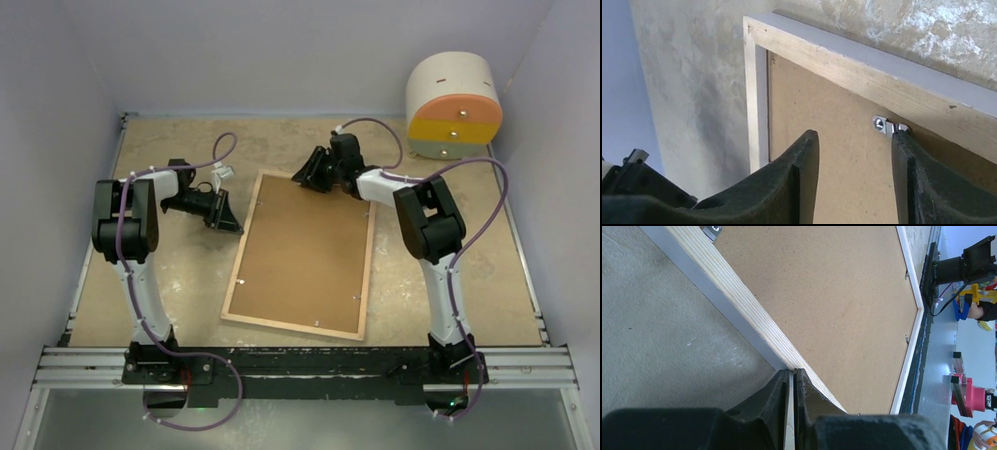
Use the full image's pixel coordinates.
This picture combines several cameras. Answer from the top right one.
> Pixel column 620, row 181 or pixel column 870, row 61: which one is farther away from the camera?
pixel column 620, row 181
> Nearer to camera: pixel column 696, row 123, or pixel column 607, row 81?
pixel column 696, row 123
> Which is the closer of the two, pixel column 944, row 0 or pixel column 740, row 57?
pixel column 944, row 0
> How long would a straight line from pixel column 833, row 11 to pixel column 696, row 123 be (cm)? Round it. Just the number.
29
